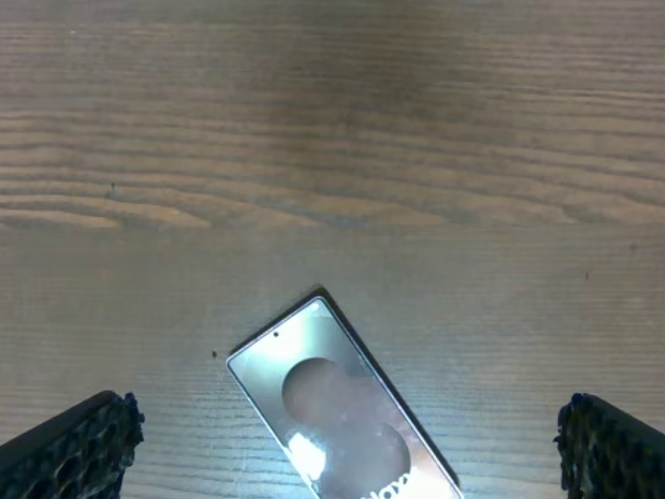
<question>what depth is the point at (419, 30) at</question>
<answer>The camera is 32.8 centimeters from the point at (419, 30).</answer>
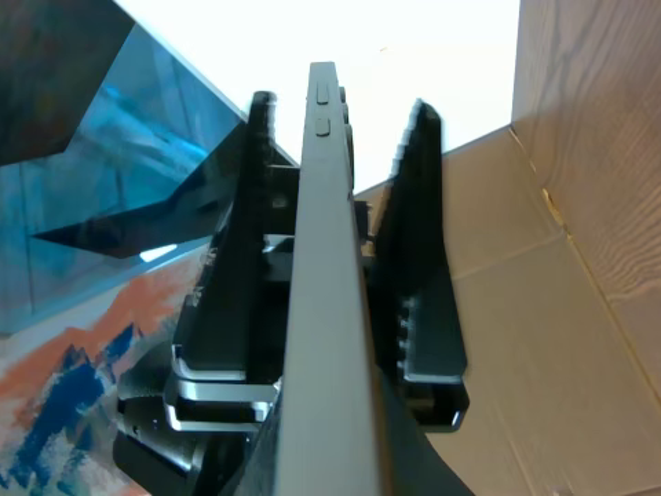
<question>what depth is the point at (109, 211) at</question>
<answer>The camera is 74.0 centimeters from the point at (109, 211).</answer>
